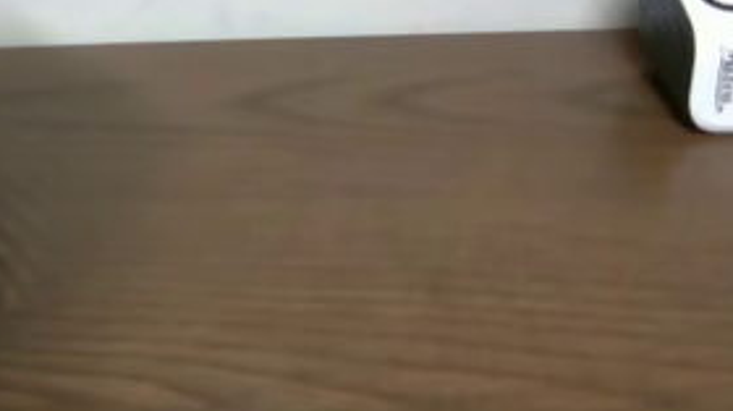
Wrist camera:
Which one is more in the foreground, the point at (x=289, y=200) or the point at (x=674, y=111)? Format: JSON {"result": "point at (x=289, y=200)"}
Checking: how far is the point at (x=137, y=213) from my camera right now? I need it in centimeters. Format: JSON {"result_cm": 41.9}
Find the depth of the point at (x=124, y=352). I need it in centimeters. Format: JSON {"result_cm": 33.7}
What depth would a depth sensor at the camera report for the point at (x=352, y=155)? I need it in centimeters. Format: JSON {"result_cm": 47.2}
